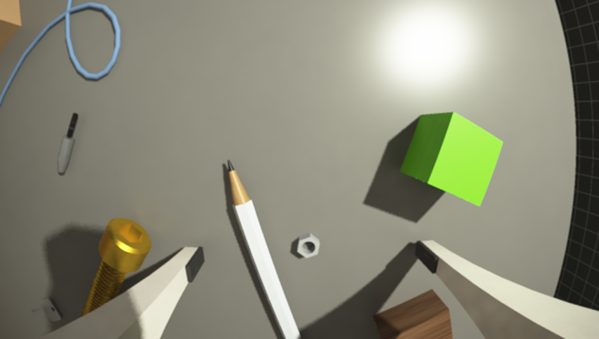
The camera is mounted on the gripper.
distance the nut located at (311, 251) to the pencil located at (261, 257): 2.4 centimetres.
lens-to-pencil located at (261, 257) distance: 12.3 centimetres.
pixel (244, 87) camera range: 12.0 centimetres.
greater camera distance (the nut located at (311, 251), the block located at (452, 155)): The nut.
pixel (431, 34) z distance from camera: 11.9 centimetres.
depth reading for the bolt located at (117, 259): 10.5 centimetres.
distance from camera to the plug located at (66, 145): 11.4 centimetres.
distance between the bolt located at (117, 259) and the plug located at (66, 145): 6.9 centimetres.
